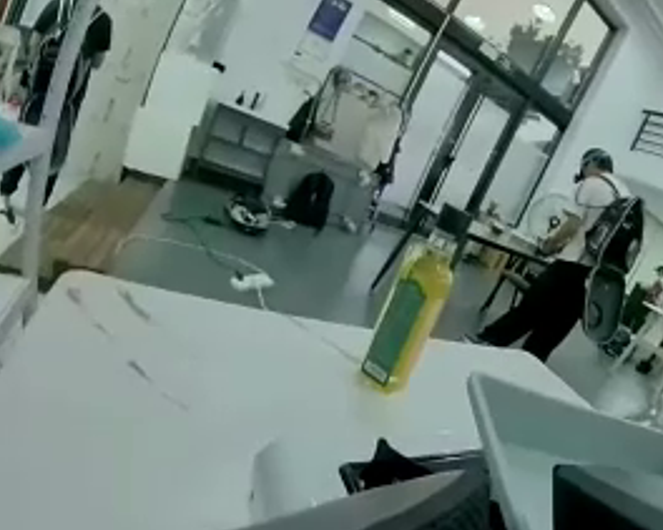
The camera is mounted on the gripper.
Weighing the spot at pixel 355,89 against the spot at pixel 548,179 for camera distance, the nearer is the spot at pixel 355,89.
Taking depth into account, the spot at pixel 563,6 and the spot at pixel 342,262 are 15.7 ft apart.
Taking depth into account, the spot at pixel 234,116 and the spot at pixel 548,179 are 13.7 ft apart.
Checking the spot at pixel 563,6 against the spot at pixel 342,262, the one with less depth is the spot at pixel 342,262.
